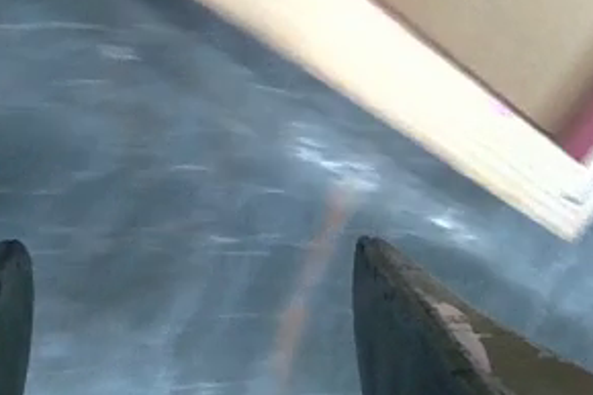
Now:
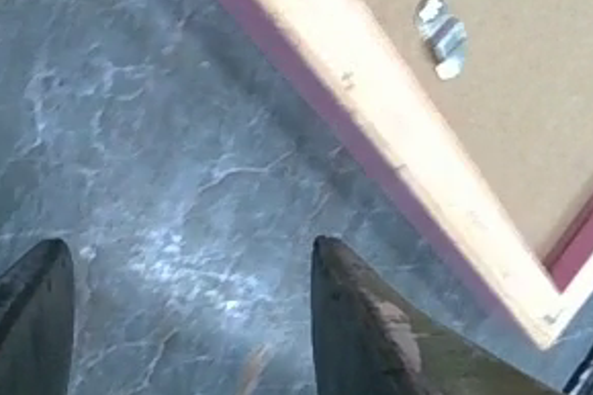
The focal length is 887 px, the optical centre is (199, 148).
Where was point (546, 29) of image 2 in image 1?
out of view
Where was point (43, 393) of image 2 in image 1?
on the gripper
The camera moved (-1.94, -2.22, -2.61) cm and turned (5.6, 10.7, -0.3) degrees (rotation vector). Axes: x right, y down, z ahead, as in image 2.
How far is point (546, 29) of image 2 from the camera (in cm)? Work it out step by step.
Same point in image 1: out of view, so can't triangulate
Depth ≈ 21.6 cm
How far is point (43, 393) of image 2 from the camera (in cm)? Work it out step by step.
Same point in image 1: it moves with the camera, so can't triangulate
Depth ≈ 11.6 cm
